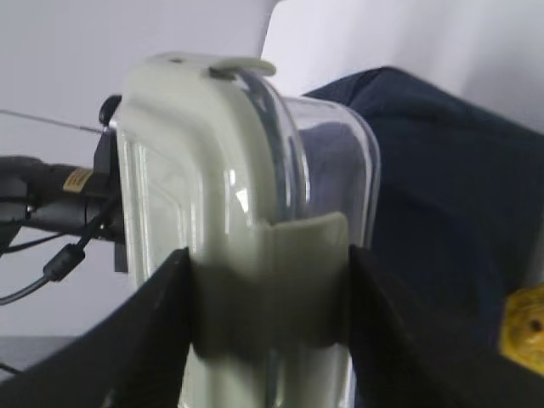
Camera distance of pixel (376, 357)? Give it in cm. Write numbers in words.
nine centimetres

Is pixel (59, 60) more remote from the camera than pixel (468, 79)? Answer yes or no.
yes

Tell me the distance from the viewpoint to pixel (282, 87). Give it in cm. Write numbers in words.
seventy-two centimetres

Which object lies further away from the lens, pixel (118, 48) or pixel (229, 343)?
pixel (118, 48)

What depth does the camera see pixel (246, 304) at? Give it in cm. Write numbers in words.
ten centimetres

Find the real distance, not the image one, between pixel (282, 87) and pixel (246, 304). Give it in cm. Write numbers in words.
sixty-six centimetres

